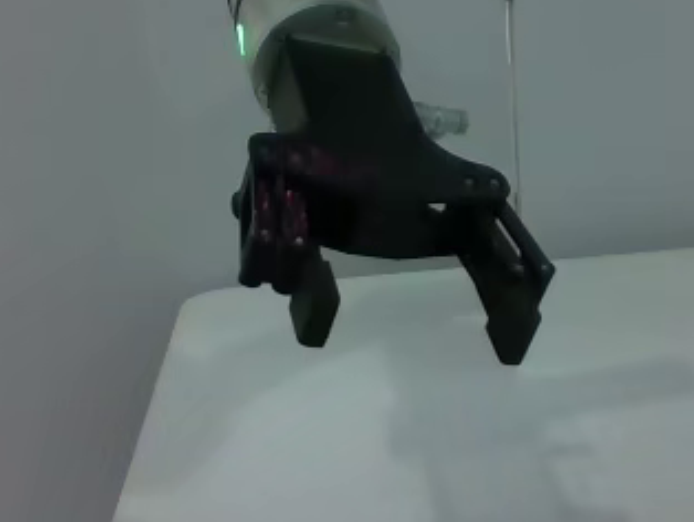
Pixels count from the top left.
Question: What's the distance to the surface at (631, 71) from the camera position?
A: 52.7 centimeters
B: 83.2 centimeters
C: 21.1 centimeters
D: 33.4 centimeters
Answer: B: 83.2 centimeters

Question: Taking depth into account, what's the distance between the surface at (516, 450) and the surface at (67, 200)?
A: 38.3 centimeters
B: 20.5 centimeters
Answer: A: 38.3 centimeters

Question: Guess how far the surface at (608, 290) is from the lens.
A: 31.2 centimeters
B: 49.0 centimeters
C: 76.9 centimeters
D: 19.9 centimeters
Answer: C: 76.9 centimeters

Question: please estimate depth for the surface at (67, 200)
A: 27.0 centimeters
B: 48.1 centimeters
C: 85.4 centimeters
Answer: C: 85.4 centimeters

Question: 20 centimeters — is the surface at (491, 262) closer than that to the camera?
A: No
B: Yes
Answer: A: No

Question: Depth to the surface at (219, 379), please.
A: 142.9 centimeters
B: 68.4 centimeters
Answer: B: 68.4 centimeters

